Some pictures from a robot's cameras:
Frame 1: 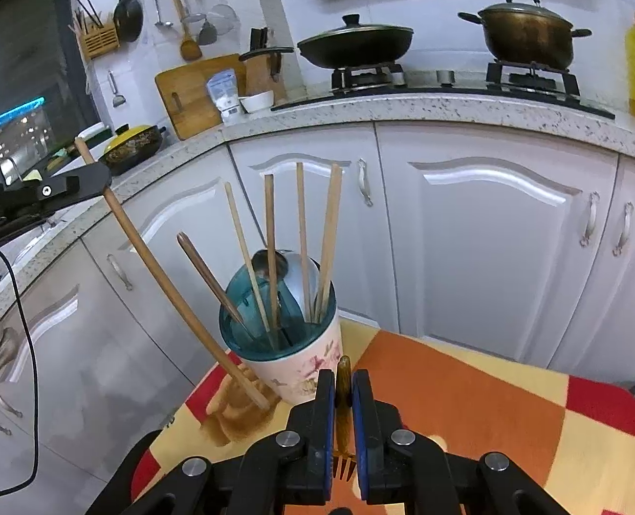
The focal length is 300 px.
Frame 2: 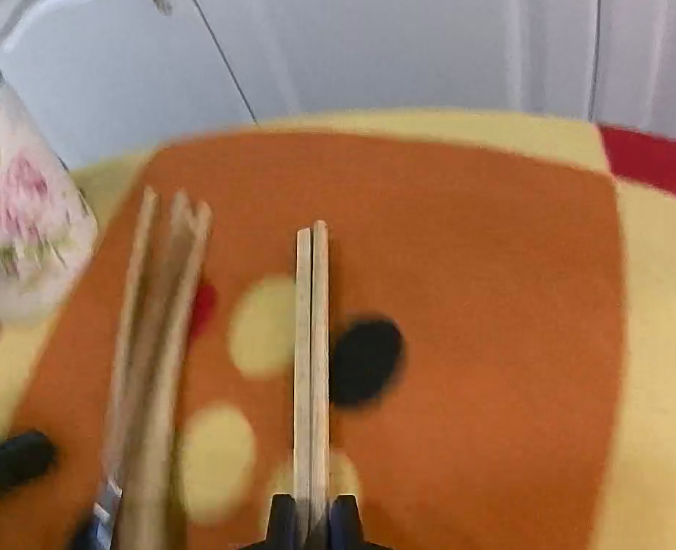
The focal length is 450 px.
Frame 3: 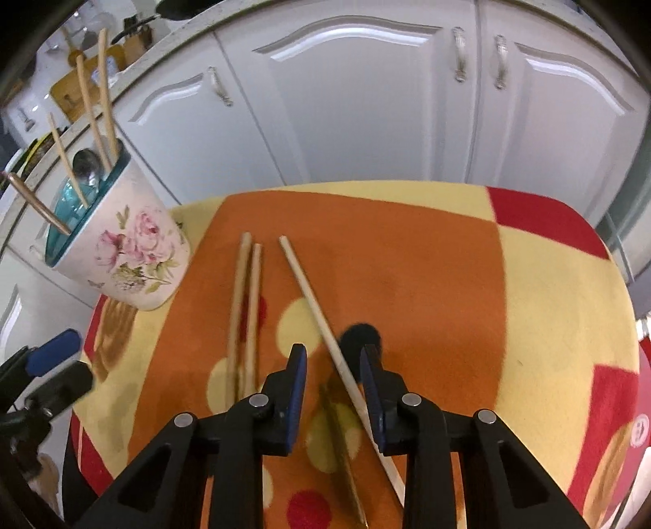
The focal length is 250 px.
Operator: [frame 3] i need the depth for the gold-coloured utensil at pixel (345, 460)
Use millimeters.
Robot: That's 116 mm.
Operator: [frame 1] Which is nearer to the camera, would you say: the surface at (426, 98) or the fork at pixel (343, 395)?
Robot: The fork at pixel (343, 395) is closer.
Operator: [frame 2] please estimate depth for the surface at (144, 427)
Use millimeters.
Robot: It's roughly 154 mm from the lens.
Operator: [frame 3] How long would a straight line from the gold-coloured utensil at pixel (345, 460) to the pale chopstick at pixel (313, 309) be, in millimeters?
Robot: Roughly 96 mm in a straight line.
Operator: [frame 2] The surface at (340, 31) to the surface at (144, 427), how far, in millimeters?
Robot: Approximately 487 mm.
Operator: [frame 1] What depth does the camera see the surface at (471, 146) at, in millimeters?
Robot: Looks like 441 mm.
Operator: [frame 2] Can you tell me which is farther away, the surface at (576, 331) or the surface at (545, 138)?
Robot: The surface at (545, 138), I'd say.
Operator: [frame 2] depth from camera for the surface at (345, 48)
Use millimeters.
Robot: Estimated at 502 mm.
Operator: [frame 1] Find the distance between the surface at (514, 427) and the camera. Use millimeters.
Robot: It's roughly 225 mm from the lens.
